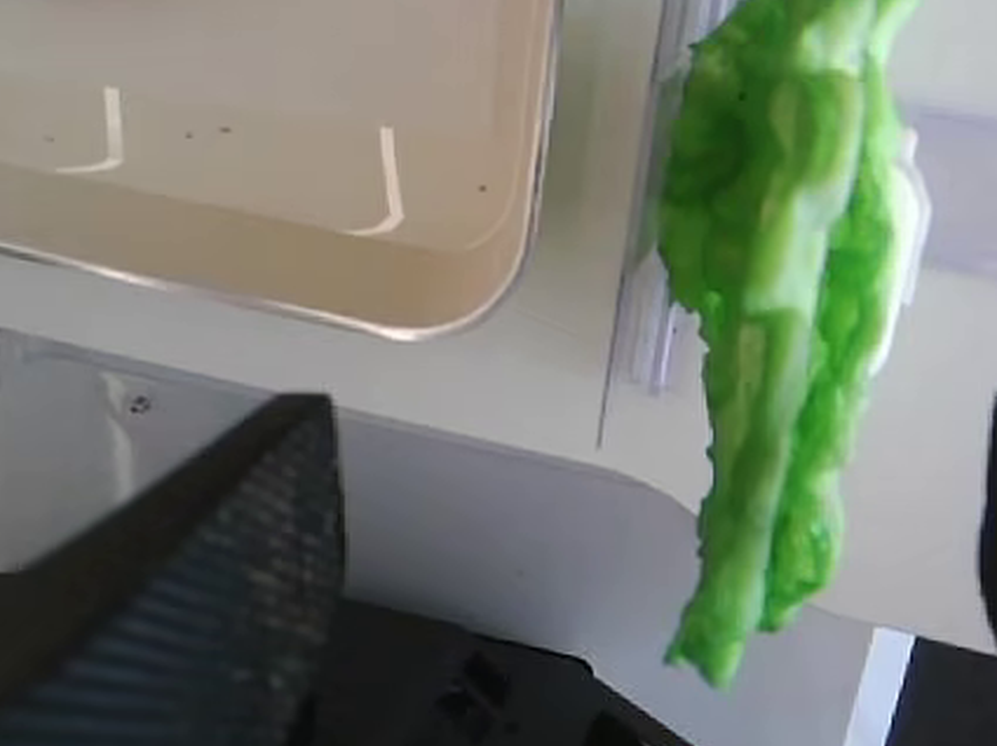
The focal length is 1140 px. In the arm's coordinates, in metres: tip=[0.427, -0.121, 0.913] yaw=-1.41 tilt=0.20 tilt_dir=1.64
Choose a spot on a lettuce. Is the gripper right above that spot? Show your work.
Lettuce: at (787, 247)
Spot straight below the gripper: (776, 142)
Error right in the image ≈ 0.012 m
Error up in the image ≈ 0.022 m (as if seen from straight overhead; perspective puts the point's pixel below the landing spot)
Image right, in the arm's axes = (cos(yaw), sin(yaw)) = (cos(-1.41), sin(-1.41)) = (0.160, -0.987)
Image up, in the arm's axes = (-sin(yaw), cos(yaw)) = (0.987, 0.160)
Move = error right · image right + error up · image up = 0.012 · (0.160, -0.987) + 0.022 · (0.987, 0.160) = (0.024, -0.008) m
Goal = tip + move = (0.427, -0.121) + (0.024, -0.008) = (0.451, -0.129) m
Distance to move = √(0.024² + (-0.008)²) = 0.025 m
Lined up (within 0.02 m)? 0.025 ≥ 0.02, so no
